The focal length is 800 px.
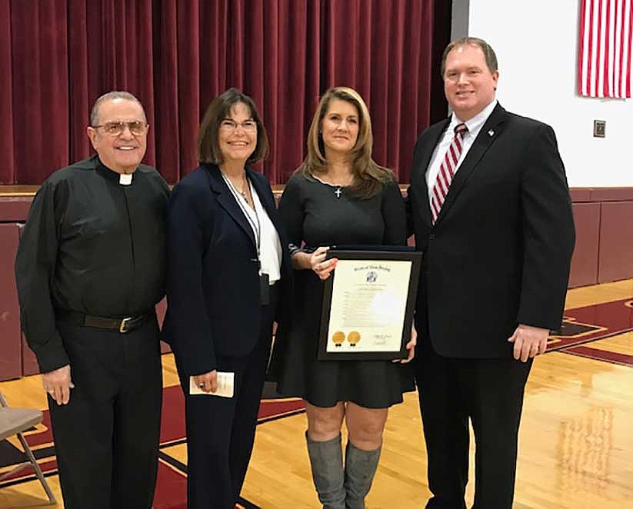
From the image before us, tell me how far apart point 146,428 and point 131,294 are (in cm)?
46

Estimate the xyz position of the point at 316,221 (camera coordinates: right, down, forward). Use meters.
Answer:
(0.00, -0.11, 2.63)

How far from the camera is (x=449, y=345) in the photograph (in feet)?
8.48

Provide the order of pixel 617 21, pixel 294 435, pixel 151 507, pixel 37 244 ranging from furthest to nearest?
pixel 617 21 → pixel 294 435 → pixel 151 507 → pixel 37 244

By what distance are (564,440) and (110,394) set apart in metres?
2.48

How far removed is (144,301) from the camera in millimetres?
2428

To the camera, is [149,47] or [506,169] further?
[149,47]

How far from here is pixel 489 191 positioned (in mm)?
2484

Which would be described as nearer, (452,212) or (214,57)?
(452,212)

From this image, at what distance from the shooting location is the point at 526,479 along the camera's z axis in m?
3.47

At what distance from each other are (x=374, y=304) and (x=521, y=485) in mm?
1333

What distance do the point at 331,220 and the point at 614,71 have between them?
307 inches

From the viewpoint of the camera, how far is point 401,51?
7.92 metres

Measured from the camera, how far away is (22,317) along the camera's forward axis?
7.57 ft

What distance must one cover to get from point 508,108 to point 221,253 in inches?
252

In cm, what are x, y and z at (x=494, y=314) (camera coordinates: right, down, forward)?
(57, 19, 255)

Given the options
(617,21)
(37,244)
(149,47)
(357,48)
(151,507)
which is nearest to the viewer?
(37,244)

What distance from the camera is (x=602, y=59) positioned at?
9.18 m

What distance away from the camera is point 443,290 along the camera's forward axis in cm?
259

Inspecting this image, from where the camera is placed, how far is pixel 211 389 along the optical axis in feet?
8.11

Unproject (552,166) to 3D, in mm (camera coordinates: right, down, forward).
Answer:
(721, -269, 2445)

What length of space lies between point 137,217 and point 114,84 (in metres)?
4.03

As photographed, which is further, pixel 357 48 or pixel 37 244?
pixel 357 48
